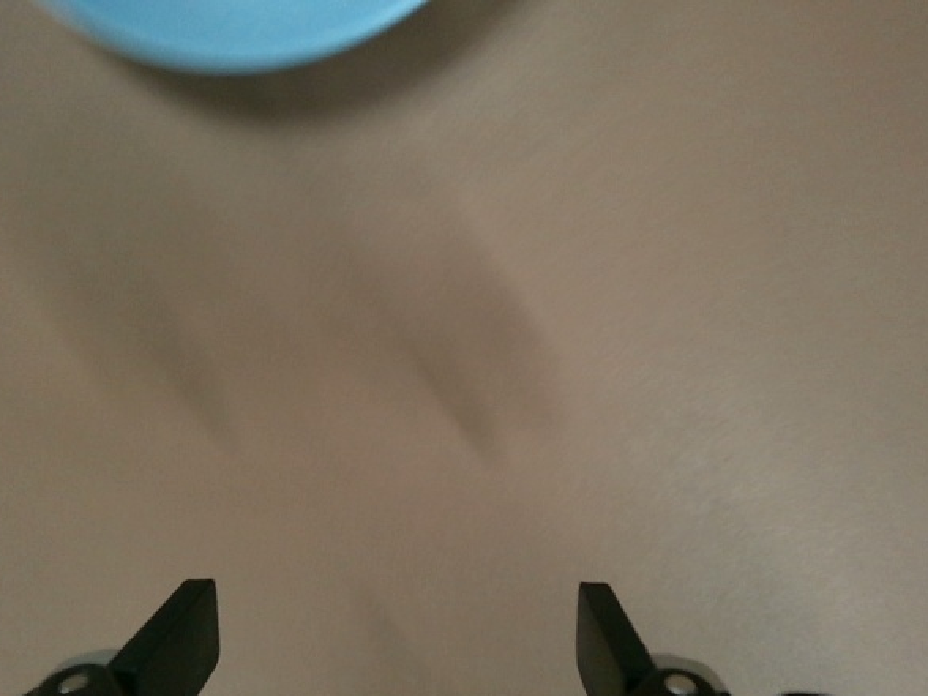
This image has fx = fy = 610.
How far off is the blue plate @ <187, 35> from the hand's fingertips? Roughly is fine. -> About 0.18 meters.
